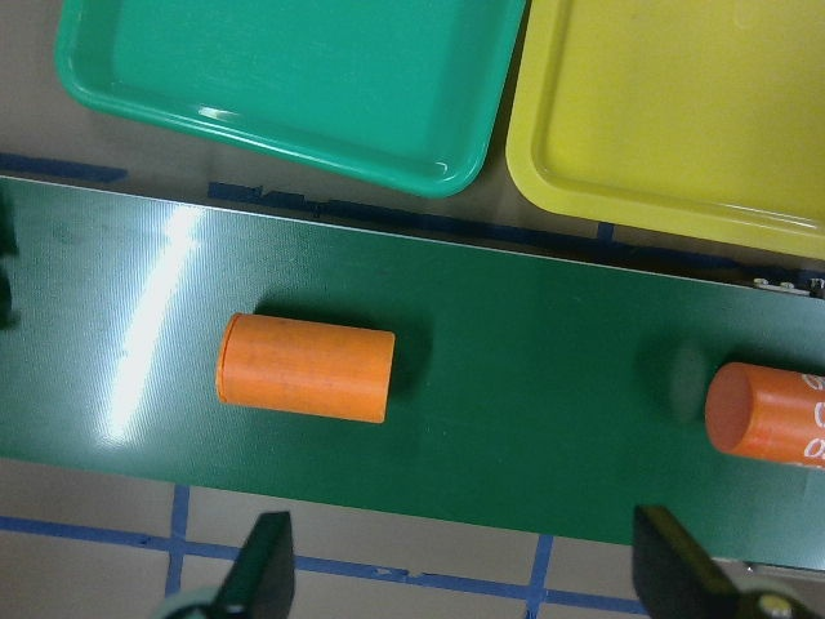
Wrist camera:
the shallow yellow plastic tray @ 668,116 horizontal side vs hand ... Right
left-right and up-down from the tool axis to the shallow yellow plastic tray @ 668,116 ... Right 141 millimetres, up 151 millimetres
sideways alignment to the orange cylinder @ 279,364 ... Left 77 millimetres
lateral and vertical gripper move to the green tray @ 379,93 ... Left 34 millimetres, up 164 millimetres
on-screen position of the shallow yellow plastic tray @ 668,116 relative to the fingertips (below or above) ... Above
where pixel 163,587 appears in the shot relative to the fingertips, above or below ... Below
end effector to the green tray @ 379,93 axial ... 217 millimetres
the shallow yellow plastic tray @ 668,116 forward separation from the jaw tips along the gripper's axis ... 221 millimetres
